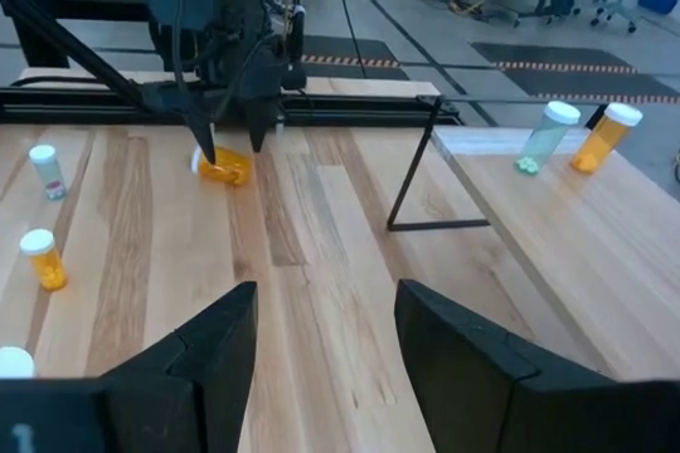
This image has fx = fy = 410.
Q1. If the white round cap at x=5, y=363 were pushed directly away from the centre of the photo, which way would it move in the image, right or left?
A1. Left.

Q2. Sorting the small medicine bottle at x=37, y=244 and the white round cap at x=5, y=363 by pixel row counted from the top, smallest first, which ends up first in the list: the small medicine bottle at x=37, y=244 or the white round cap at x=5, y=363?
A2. The small medicine bottle.

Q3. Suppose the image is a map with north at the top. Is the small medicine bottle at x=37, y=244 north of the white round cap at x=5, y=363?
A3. Yes.

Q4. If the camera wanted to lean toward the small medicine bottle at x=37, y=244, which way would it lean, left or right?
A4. Left.

